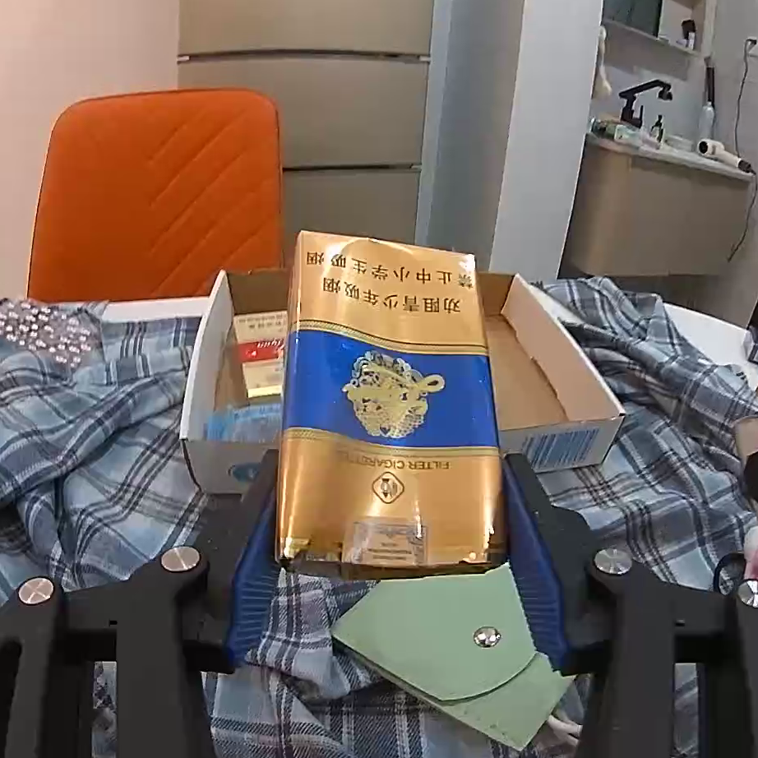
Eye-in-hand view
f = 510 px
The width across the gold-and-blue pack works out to 49 millimeters.
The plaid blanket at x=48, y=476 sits 204 millimeters from the camera.
